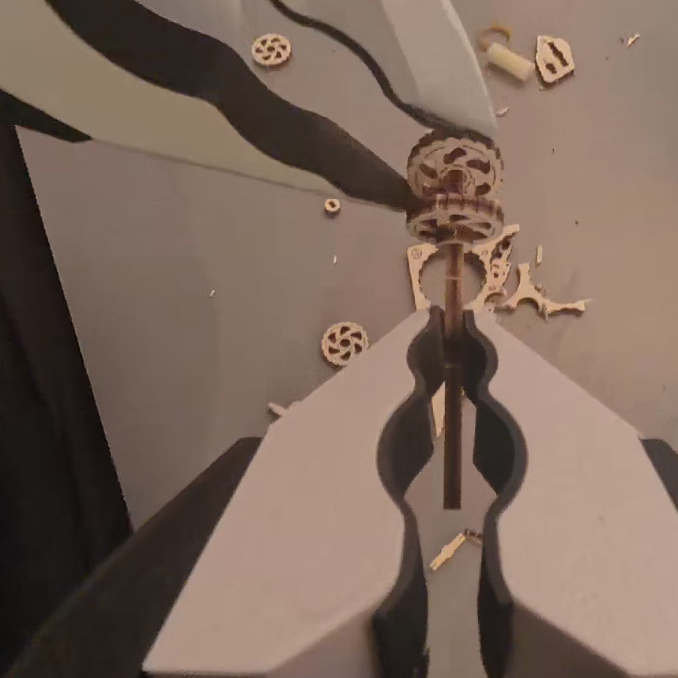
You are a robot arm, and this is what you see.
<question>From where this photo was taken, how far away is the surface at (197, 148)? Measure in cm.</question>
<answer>12.9 cm.</answer>
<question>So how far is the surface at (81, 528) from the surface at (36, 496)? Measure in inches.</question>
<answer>0.9 in.</answer>
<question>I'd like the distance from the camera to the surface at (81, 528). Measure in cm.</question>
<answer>28.3 cm.</answer>
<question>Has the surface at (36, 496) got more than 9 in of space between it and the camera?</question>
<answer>Yes.</answer>
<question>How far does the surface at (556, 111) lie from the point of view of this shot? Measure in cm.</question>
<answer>33.3 cm.</answer>
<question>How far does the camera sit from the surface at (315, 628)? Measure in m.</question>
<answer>0.067 m.</answer>
